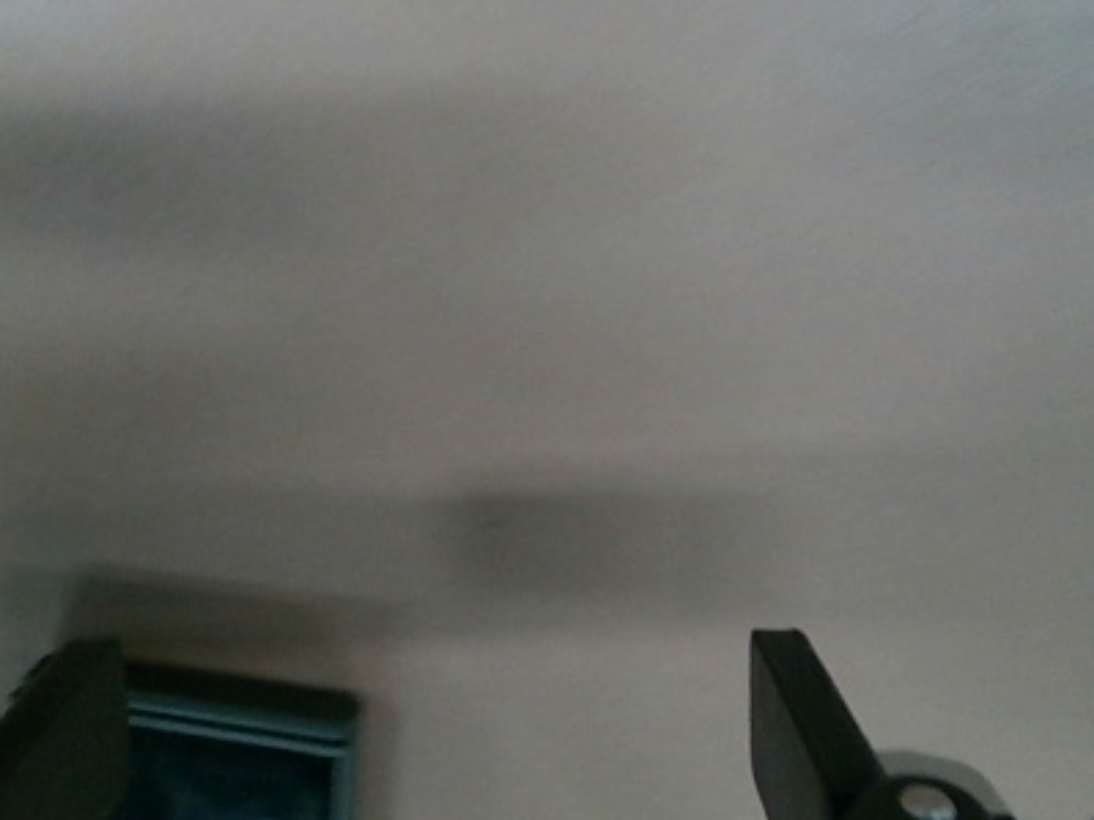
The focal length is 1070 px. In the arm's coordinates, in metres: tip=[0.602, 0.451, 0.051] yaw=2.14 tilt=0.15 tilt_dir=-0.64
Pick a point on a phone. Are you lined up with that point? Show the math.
Phone: at (217, 810)
Going straight down, the gripper lands at: (487, 521)
Gap right in the picture ≈ -0.053 m
Gap up in the picture ≈ -0.055 m
Picture right, in the arm's axes = (cos(yaw), sin(yaw)) = (cos(2.14), sin(2.14)) = (-0.539, 0.842)
Picture up, in the arm's axes = (-sin(yaw), cos(yaw)) = (-0.842, -0.539)
Move = gap right × picture right + gap up × picture up = -0.053 × (-0.539, 0.842) + (-0.055) × (-0.842, -0.539) = (0.075, -0.015) m
Target = tip + move = (0.602, 0.451) + (0.075, -0.015) = (0.677, 0.436) m
Distance to move = √(0.075² + (-0.015)²) = 0.076 m
Lined up (within 0.02 m)? 0.076 ≥ 0.02, so no
